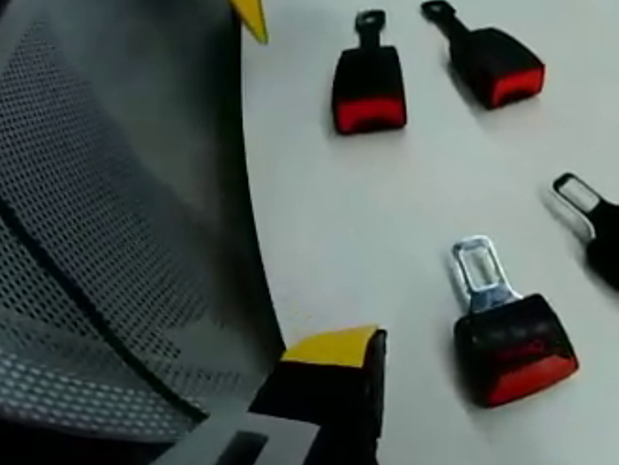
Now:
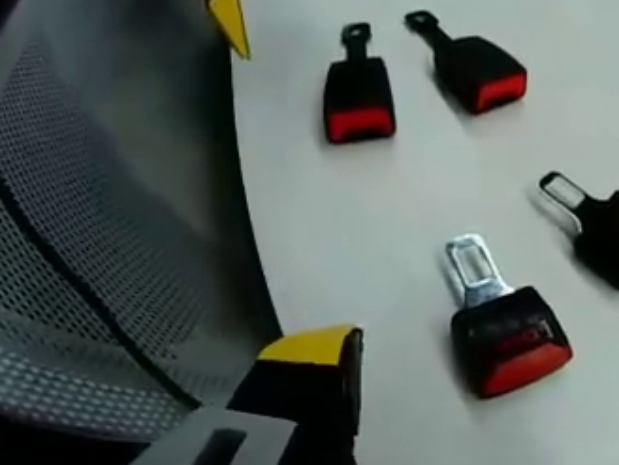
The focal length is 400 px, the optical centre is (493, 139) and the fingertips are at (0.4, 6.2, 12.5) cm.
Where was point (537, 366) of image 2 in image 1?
[541, 376]
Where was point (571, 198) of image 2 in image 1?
[585, 201]
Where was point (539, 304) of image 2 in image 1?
[546, 312]
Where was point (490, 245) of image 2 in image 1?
[498, 248]
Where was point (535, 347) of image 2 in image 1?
[540, 357]
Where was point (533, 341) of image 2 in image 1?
[539, 351]
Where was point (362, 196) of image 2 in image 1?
[369, 190]
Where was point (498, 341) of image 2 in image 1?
[502, 349]
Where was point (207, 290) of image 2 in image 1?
[207, 286]
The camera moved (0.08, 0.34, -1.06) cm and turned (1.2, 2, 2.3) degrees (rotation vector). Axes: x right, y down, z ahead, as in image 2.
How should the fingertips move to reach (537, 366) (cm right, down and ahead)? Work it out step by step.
In image 1: (541, 376)
Lens distortion: too large to triangulate
Estimated depth: about 17.5 cm
Right of the camera: about 2.2 cm
Down from the camera: about 11.3 cm
Offset = (right, down, depth) - fingertips = (2.2, 11.3, 17.5) - (0.4, 6.2, 12.5) = (1.8, 5.1, 5.0) cm
Between the fingers? no
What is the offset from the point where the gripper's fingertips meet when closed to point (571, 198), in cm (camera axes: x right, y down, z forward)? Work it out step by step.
In image 1: (585, 201)
Lens distortion: small
With the camera's turn undone = (585, 201) rotated by (-1.2, -2, -2.3) degrees = (573, 206)
Parallax in y = 206 - 198 = 8 px, too small to triangulate
Estimated depth: about 25.5 cm
Right of the camera = (x - centre x) * depth / focal length = (571 - 493) * 25.5 / 400 = 5.0 cm
Down from the camera = (y - centre y) * depth / focal length = (198 - 139) * 25.5 / 400 = 3.8 cm
Offset = (right, down, depth) - fingertips = (5.0, 3.8, 25.5) - (0.4, 6.2, 12.5) = (4.6, -2.4, 13.0) cm
Between the fingers? no
